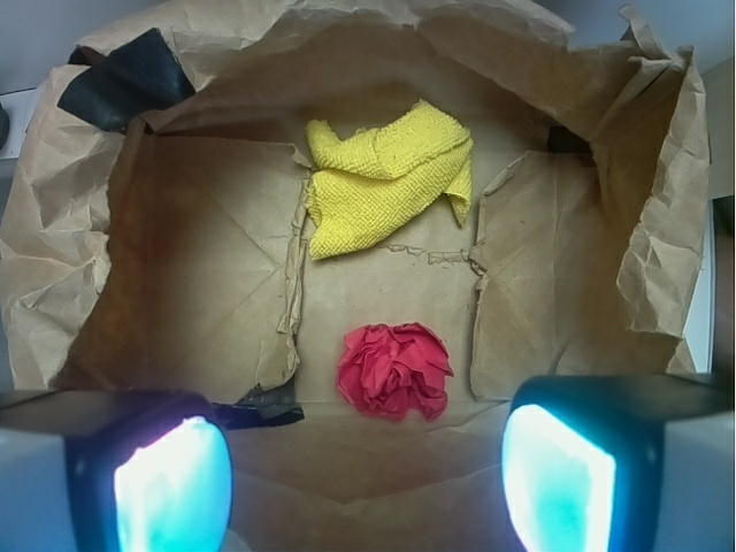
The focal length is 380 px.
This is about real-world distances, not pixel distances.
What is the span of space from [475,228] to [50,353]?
20.8cm

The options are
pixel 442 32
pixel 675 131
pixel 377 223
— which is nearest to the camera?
pixel 675 131

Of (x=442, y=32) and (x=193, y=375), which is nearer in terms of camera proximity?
(x=442, y=32)

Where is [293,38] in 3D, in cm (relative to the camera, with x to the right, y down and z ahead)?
(-2.0, -8.6, 13.1)

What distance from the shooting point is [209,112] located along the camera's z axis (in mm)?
208

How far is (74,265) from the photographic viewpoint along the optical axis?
118 mm

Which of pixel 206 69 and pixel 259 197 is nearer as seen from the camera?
pixel 206 69

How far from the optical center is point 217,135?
0.701 ft

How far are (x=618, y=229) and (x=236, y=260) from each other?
0.209 metres

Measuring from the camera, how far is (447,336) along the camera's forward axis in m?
0.224

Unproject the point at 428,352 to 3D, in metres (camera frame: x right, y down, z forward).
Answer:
(0.039, 0.035, 0.187)

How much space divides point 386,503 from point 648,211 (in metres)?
0.152

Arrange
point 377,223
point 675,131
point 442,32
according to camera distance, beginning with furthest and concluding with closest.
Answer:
1. point 377,223
2. point 442,32
3. point 675,131

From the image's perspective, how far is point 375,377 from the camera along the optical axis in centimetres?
18.5

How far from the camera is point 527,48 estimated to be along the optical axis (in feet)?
0.496

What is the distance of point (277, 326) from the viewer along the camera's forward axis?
0.213 meters

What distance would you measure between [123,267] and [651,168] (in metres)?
0.255

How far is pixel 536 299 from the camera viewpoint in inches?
8.84

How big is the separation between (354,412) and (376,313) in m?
0.059

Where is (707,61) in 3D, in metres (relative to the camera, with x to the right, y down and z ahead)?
(0.201, -0.124, 0.182)

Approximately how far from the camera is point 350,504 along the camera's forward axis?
155mm

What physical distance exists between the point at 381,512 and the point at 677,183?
168mm
